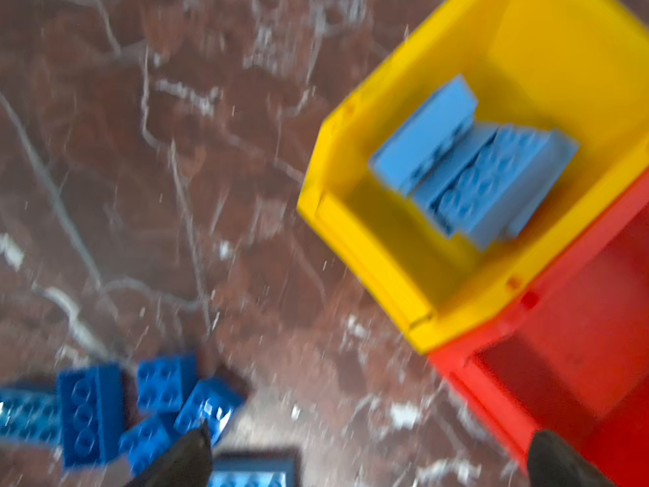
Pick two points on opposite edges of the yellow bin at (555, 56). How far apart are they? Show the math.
True size ≈ 12.1 cm
Edges: (397, 47), (579, 233)
Apparent size = √((579 − 397)² + (233 − 47)²) = 260 px
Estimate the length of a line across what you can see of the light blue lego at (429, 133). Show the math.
True size ≈ 6.8 cm
Edges: (383, 184), (470, 90)
Apparent size = √((470 − 383)² + (184 − 90)²) = 128 px
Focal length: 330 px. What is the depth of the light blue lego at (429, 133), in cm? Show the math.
Depth = focal length × true size / apparent size = 330 × 6.8 / 128 = 17.5 cm
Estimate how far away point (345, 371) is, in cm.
23.8
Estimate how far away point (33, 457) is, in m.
0.258
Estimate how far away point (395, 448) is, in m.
0.232
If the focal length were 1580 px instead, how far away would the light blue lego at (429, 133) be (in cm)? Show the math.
Depth = focal length × true size / apparent size = 1580 × 6.8 / 128 = 83.9 cm
